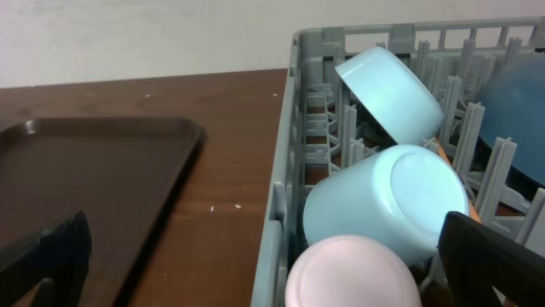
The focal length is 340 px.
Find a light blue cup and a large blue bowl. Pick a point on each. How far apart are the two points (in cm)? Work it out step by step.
Light blue cup: pixel (384, 202), depth ≈ 16.9 cm
Large blue bowl: pixel (542, 99), depth ≈ 26.2 cm
Offset across the image ≈ 16.6 cm
Depth offset = 26.2 − 16.9 = 9.3 cm
Total distance = √(offset across the image² + depth offset²) = √(16.6² + 9.3²) = 19.0 cm
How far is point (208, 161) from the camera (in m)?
0.405
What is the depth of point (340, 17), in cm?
56.9
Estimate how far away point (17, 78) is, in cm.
64.4
